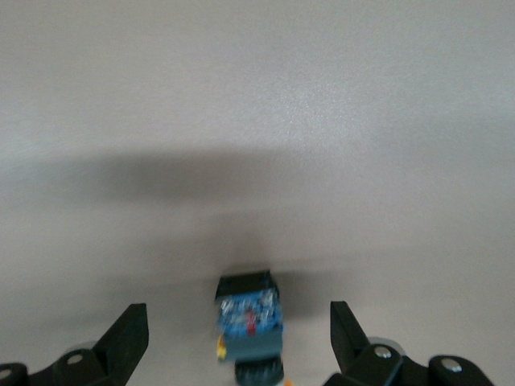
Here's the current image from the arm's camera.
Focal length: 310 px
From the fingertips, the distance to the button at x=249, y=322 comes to 1.0 cm.
